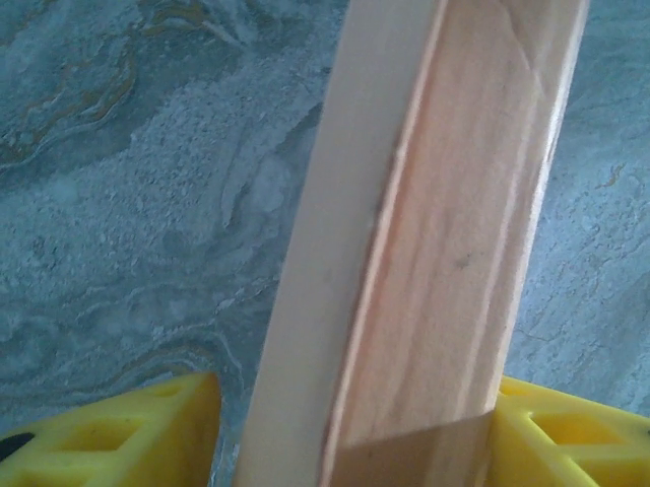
[request] What depth does the camera see point 209,42 at? (Unit: centimetres)
[reply] around 17 centimetres
[request] What's the depth to point 290,48? (Unit: centimetres)
[reply] around 17 centimetres
[request] Can you measure the long box panel at 437,233 to point 267,133? (Unit: centimetres)
[reply] around 13 centimetres
[request] Between point 290,48 and point 209,42, how far is it? (Unit: centimetres)
[reply] around 4 centimetres
[request] Please estimate how far point 274,199 lies from point 359,177. (Unit: centimetres)
[reply] around 11 centimetres
